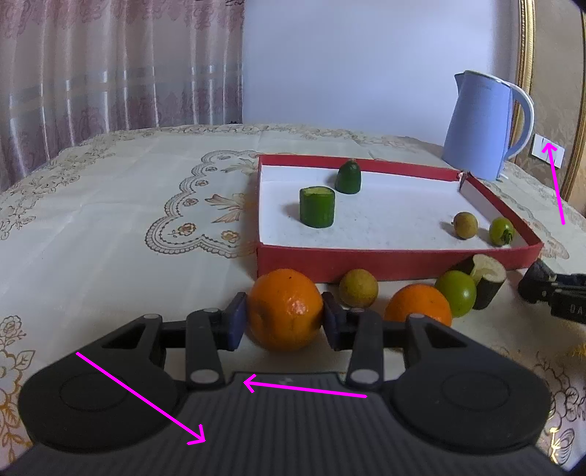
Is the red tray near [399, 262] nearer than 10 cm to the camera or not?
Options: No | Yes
No
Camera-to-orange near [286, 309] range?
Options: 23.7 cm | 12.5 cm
12.5 cm
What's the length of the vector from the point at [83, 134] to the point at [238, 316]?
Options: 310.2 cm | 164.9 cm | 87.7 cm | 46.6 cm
87.7 cm
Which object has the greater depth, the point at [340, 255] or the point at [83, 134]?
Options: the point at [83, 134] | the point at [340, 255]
the point at [83, 134]
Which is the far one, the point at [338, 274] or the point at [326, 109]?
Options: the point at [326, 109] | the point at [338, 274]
the point at [326, 109]
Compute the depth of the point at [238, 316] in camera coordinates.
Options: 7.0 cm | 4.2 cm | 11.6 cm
11.6 cm
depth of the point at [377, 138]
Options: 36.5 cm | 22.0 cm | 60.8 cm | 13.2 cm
60.8 cm
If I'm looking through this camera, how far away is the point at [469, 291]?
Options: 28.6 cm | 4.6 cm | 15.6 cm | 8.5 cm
15.6 cm
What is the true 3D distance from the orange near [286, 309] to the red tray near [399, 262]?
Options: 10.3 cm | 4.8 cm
10.3 cm
